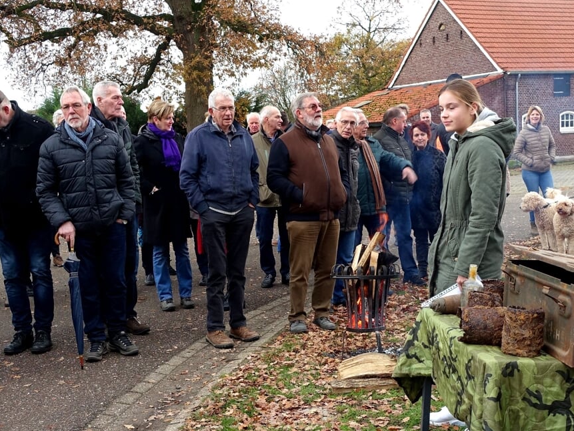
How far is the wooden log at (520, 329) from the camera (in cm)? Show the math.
Opposite edges: (522, 308), (522, 357)
Real size ≈ 20.0 cm
Size in pixels = 357 − 308 = 49 px
Focal length ≈ 830 px
Distance = focal length × real size ÷ size in pixels = 830 × 20.0 ÷ 49 = 338.8 cm
